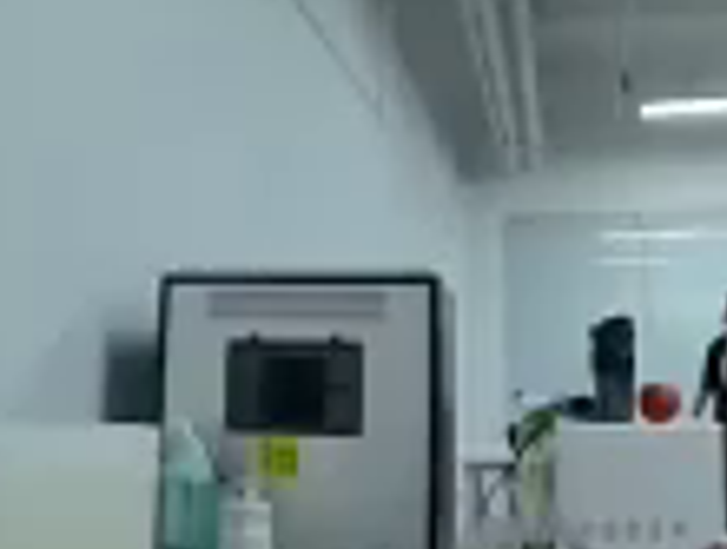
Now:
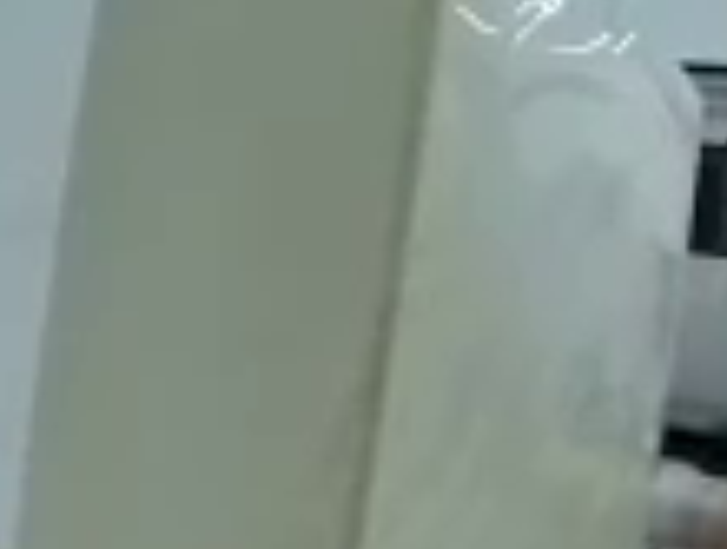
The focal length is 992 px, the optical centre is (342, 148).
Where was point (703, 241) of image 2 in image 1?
[302, 423]
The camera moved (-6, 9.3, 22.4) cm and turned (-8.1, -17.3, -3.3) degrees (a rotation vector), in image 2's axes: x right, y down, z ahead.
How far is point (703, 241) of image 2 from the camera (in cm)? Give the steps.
Match in image 1: (302, 423)
Lens distortion: too large to triangulate
Depth by eye ~ 114.1 cm
